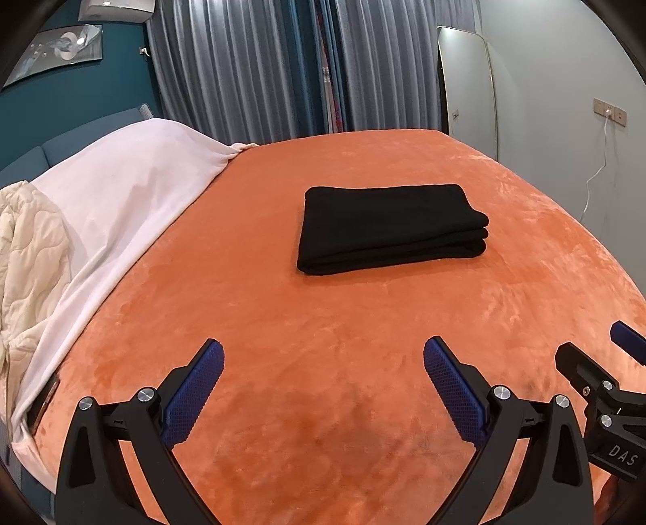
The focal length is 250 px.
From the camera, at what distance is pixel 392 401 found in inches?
7.89

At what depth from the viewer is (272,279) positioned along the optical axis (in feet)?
1.191

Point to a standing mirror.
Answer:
(468, 89)

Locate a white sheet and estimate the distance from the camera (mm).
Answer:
(120, 202), 472 mm

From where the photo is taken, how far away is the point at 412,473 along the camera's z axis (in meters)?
0.140

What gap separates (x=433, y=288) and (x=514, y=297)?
11.9 centimetres

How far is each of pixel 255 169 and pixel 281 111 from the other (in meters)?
1.034

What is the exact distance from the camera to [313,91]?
147.0 centimetres

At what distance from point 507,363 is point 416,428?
0.122m

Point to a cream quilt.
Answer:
(28, 250)

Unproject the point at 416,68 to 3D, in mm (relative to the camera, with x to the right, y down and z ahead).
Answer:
(681, -1484, 1290)

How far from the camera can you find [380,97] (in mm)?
1480

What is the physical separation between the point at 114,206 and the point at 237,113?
1.534m

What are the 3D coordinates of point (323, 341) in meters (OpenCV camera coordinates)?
(0.000, 0.078, 0.267)

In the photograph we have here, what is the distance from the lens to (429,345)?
102 millimetres

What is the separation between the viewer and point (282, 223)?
1.625 feet

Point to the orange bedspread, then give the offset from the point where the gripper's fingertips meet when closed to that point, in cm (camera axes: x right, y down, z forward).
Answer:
(323,343), offset (-0.1, 4.6, 13.4)

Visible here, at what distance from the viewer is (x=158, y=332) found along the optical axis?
30.0 cm

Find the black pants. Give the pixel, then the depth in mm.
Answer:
[387,226], 350 mm

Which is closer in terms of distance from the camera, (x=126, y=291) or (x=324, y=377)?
(x=324, y=377)

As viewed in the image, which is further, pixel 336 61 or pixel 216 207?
pixel 336 61

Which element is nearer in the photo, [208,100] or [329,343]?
[329,343]
